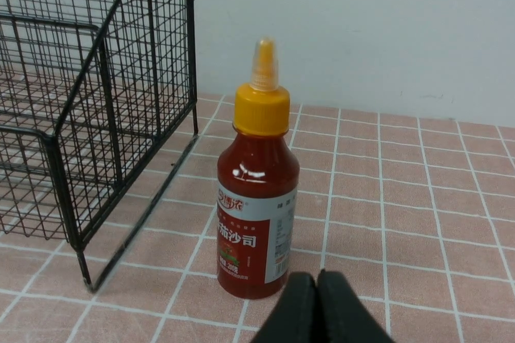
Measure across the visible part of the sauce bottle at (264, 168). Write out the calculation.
Actual size ≈ 5.0 cm
Endpoints: (217, 168), (299, 169)
Size in the image = √((299 − 217)² + (169 − 168)²) = 82 px
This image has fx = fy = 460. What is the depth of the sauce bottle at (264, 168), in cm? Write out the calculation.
Distance from the camera = focal length × actual size ÷ size in the image = 460 × 5.0 ÷ 82 = 28.0 cm
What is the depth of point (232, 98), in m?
0.610
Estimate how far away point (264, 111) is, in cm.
25.2
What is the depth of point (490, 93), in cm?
58.1
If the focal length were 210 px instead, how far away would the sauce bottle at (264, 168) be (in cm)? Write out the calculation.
Distance from the camera = focal length × actual size ÷ size in the image = 210 × 5.0 ÷ 82 = 12.8 cm
